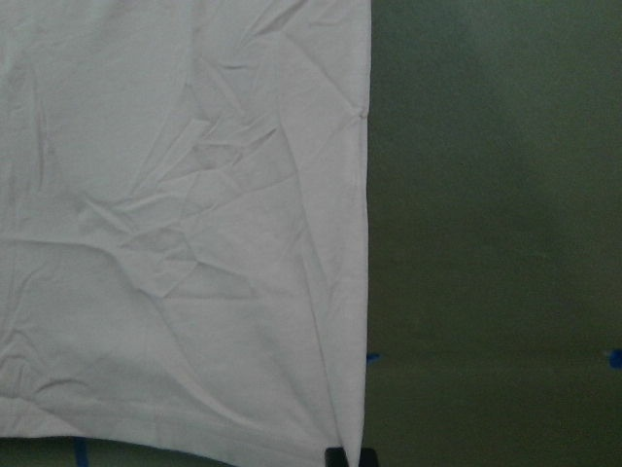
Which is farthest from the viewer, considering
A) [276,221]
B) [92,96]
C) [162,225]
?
[92,96]

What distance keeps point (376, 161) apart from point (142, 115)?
0.496ft

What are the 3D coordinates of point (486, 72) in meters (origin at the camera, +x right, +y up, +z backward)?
(0.091, 0.083, -0.234)

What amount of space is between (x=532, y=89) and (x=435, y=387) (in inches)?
6.54

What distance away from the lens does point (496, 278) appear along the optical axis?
23.8cm

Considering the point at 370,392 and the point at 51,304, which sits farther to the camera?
the point at 51,304

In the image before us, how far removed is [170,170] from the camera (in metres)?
0.275

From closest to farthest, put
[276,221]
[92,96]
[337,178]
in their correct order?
[337,178], [276,221], [92,96]

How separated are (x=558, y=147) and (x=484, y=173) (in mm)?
37

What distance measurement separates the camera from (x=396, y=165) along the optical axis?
0.248 m

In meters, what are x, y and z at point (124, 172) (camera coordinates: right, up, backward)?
(-0.118, 0.037, -0.284)

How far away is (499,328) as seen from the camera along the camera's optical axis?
0.784ft

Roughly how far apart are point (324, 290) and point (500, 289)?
3.97 inches

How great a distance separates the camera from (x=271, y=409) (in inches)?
8.70

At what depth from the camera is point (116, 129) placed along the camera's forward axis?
28.8 centimetres

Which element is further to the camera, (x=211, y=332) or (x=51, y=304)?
(x=51, y=304)

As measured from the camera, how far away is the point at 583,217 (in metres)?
0.226

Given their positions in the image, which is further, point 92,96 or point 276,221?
point 92,96

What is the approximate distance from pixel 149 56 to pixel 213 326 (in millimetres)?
172

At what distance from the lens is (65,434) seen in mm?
285

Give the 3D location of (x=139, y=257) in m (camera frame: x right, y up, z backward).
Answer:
(-0.106, -0.016, -0.276)

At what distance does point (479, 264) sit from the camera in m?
0.240

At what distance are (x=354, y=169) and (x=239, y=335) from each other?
10.7 cm
